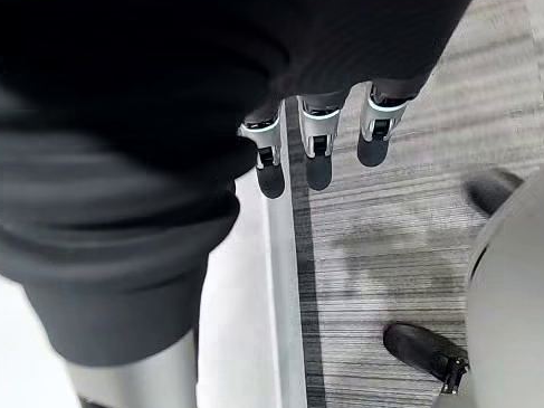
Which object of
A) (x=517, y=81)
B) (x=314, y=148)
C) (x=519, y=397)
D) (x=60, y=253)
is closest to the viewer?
(x=60, y=253)

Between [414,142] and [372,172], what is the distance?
85mm

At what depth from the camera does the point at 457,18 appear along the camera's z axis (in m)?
0.09

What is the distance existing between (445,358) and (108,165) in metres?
0.60

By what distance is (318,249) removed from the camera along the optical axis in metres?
0.66

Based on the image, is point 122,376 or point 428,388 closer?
point 122,376

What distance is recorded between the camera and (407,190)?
606 mm

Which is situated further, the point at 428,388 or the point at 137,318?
the point at 428,388

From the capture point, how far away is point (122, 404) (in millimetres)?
68

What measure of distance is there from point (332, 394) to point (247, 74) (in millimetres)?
685

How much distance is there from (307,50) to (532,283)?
0.321ft

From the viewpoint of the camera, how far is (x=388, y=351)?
59.8 centimetres

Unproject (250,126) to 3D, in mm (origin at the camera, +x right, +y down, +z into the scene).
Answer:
(-8, -29, 132)

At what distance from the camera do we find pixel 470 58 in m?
0.59

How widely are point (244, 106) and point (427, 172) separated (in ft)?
1.96

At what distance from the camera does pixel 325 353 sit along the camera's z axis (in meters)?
0.64

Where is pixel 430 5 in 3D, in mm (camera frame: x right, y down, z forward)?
(32, -40, 72)

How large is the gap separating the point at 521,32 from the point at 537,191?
602mm

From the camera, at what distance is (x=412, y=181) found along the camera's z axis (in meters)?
0.60

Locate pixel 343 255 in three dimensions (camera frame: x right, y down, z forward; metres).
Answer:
(0.130, 0.094, 0.638)

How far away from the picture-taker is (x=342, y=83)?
0.09 metres

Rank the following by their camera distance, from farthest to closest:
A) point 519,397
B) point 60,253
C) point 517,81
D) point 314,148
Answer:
point 517,81 → point 314,148 → point 519,397 → point 60,253

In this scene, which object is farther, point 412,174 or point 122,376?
point 412,174
